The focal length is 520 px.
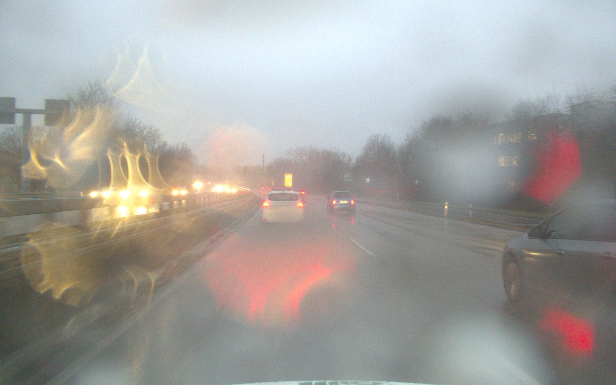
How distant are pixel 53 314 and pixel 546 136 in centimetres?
4780

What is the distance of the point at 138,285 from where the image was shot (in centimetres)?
802

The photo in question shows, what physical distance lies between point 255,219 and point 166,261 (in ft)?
29.0

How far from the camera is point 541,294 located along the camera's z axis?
22.1ft

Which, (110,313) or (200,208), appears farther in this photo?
(200,208)

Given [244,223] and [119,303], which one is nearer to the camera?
[119,303]

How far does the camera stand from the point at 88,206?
822 cm

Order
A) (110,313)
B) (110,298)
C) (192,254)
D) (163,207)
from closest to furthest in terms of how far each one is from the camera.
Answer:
(110,313), (110,298), (192,254), (163,207)

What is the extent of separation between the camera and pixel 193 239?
1550cm

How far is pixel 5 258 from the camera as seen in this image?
551cm

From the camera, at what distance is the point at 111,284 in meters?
7.96

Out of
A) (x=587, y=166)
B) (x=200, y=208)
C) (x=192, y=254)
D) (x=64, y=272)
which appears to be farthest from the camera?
(x=587, y=166)

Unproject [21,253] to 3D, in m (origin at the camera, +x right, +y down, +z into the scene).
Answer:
(-3.26, 0.68, 5.78)

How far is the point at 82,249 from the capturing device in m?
7.77

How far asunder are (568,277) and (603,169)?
45371 mm

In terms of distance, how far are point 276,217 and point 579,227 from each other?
45.8ft

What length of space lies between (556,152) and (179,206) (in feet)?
141

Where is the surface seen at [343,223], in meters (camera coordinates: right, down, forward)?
(1.95, 2.06, 32.85)

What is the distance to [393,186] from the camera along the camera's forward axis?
63110 millimetres

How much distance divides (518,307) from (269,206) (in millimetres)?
13429

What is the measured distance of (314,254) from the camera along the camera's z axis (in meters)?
19.4

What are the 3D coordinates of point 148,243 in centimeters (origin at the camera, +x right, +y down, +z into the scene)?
(-405, 126, 1271)
